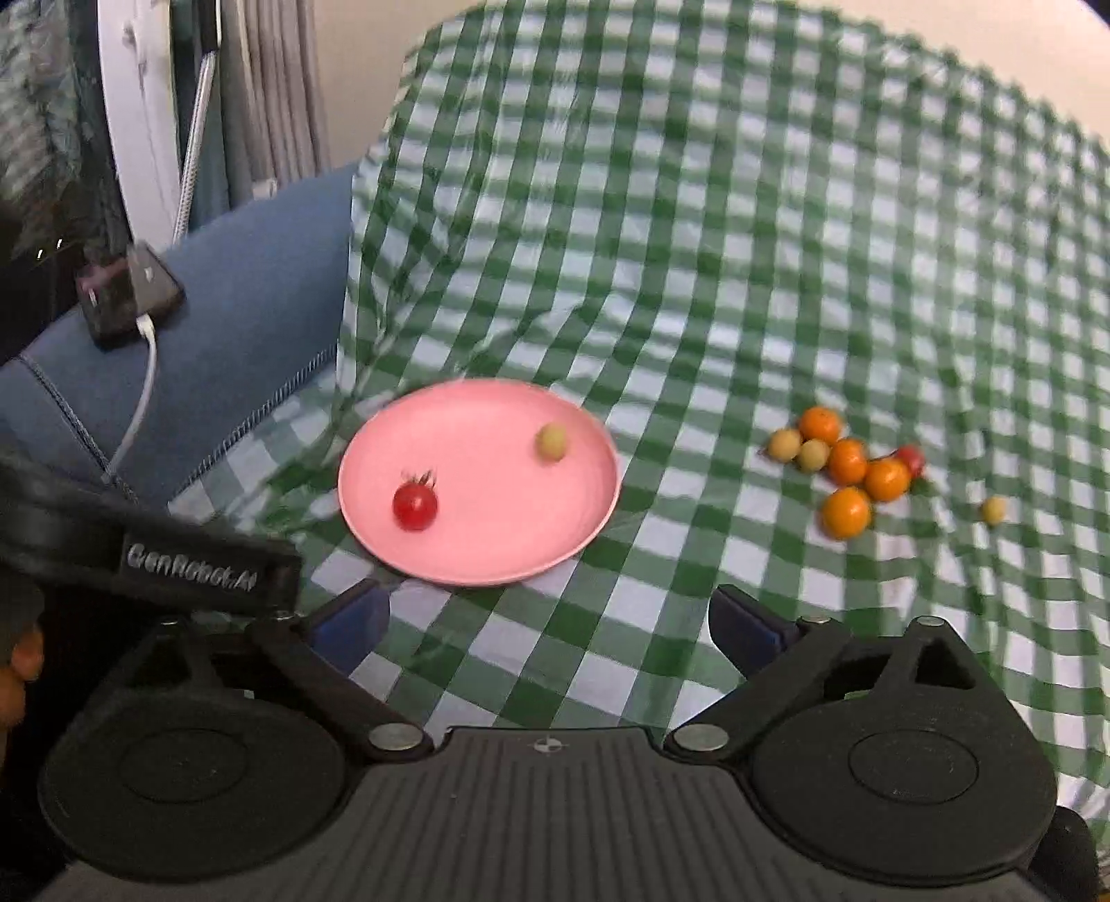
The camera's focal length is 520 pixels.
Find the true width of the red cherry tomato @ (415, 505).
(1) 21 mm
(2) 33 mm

2

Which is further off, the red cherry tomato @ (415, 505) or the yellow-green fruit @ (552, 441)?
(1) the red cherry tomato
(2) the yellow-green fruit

2

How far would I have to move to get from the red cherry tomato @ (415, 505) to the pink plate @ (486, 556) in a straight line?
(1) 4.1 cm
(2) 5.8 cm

2

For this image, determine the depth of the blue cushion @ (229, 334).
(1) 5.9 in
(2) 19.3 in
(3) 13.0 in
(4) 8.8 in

3

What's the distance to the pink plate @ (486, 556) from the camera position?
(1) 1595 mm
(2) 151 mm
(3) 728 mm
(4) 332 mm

4

